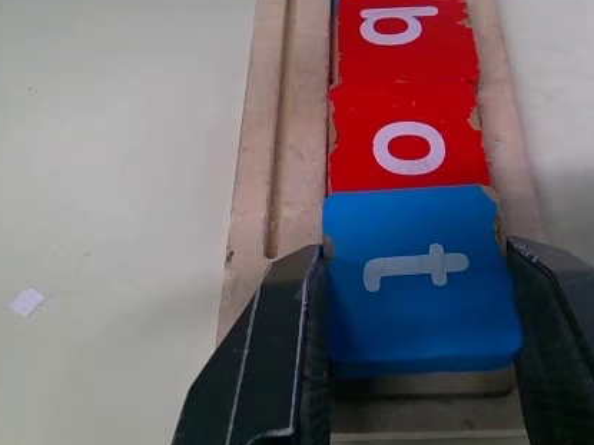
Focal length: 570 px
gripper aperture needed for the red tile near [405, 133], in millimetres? 28 millimeters
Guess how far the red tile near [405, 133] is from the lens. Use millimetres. 109 millimeters
